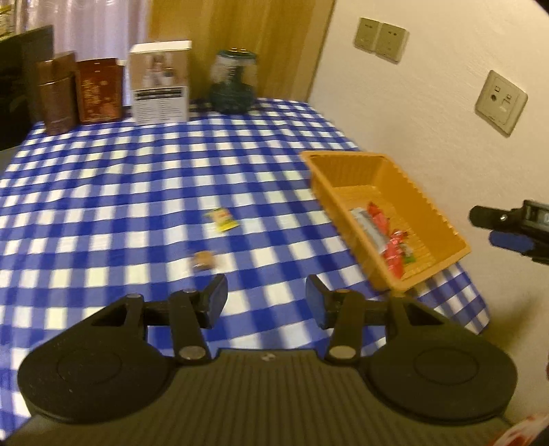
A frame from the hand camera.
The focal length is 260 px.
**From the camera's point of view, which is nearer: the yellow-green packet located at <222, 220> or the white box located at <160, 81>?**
yellow-green packet

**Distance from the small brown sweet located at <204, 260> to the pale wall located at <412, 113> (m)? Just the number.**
0.492

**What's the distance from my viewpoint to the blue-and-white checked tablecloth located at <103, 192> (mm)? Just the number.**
357

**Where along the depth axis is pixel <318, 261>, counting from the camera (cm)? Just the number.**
34.0

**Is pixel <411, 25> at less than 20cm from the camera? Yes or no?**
no

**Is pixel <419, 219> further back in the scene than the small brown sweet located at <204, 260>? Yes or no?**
yes

